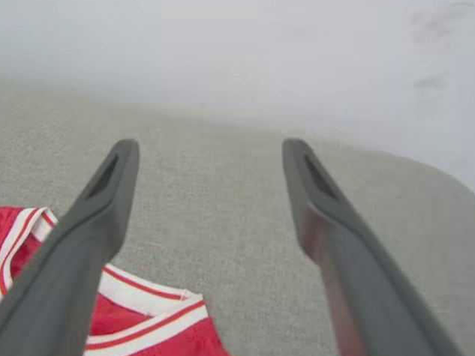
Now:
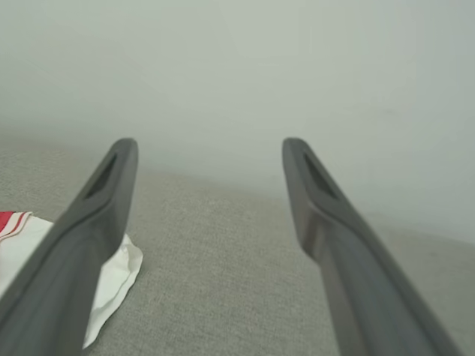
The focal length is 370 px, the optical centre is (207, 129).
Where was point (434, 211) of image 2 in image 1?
[352, 123]
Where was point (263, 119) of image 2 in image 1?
[191, 42]
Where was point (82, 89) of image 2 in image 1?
[9, 19]
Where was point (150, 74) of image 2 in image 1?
[75, 0]
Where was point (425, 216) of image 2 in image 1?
[344, 128]
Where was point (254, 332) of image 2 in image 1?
[150, 219]
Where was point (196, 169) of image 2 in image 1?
[132, 96]
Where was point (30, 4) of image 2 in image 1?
out of view
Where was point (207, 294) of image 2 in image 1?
hidden
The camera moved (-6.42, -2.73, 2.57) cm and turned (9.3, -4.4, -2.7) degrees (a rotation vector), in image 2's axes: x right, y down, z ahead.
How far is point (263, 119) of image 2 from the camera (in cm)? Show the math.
Match in image 1: (191, 42)
Lens distortion: small
With the camera's turn undone = (191, 42) rotated by (-9.3, 4.4, 2.7) degrees = (222, 104)
Parallax in x = 222 - 263 = -41 px
Pixels from centre = 222 - 207 = 15 px
Depth = (focal length * move right - pixels from centre * move ahead) / parallax = (370 * (-6.42) - 15 * 2.57) / (-41) = (-2375.4 - 38.55) / (-41) = -2413.95 / (-41) = 58.9 cm
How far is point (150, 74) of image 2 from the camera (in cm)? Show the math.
Match in image 1: (75, 0)
Lens distortion: small
With the camera's turn undone = (75, 0) rotated by (-9.3, 4.4, 2.7) degrees = (115, 61)
Parallax in x = 115 - 150 = -35 px
Pixels from centre = 115 - 207 = -92 px
Depth = (focal length * move right - pixels from centre * move ahead) / parallax = (370 * (-6.42) - (-92) * 2.57) / (-35) = (-2375.4 - (-236.44)) / (-35) = -2138.96 / (-35) = 61.1 cm
